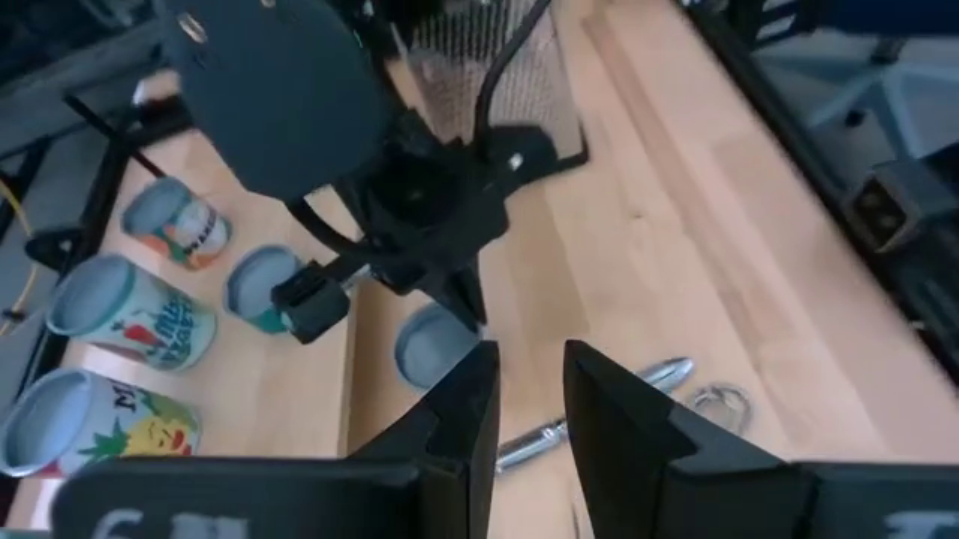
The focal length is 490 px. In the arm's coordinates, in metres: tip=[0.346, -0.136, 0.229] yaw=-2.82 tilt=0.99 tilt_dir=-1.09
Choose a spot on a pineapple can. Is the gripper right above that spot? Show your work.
Pineapple can: pixel (84, 419)
Spot straight below the gripper: (597, 523)
Error right in the picture ≈ -0.279 m
Error up in the picture ≈ 0.046 m
Picture right, in the arm's axes = (cos(yaw), sin(yaw)) = (cos(-2.82), sin(-2.82)) = (-0.949, -0.316)
Picture up, in the arm's axes = (-sin(yaw), cos(yaw)) = (0.316, -0.949)
Move = error right × picture right + error up × picture up = -0.279 × (-0.949, -0.316) + 0.046 × (0.316, -0.949) = (0.279, 0.045) m
Goal = tip + move = (0.346, -0.136) + (0.279, 0.045) = (0.625, -0.091) m
Distance to move = √(0.279² + 0.045²) = 0.283 m
Lined up (within 0.02 m)? 0.283 ≥ 0.02, so no
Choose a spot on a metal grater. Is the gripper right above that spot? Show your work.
Metal grater: pixel (457, 39)
Spot straight below the gripper: (597, 523)
Error right in the picture ≈ -0.046 m
Error up in the picture ≈ 0.282 m
Picture right, in the arm's axes = (cos(yaw), sin(yaw)) = (cos(-2.82), sin(-2.82)) = (-0.949, -0.316)
Picture up, in the arm's axes = (-sin(yaw), cos(yaw)) = (0.316, -0.949)
Move = error right × picture right + error up × picture up = -0.046 × (-0.949, -0.316) + 0.282 × (0.316, -0.949) = (0.133, -0.253) m
Goal = tip + move = (0.346, -0.136) + (0.133, -0.253) = (0.479, -0.389) m
Distance to move = √(0.133² + (-0.253)²) = 0.286 m
Lined up (within 0.02 m)? 0.286 ≥ 0.02, so no
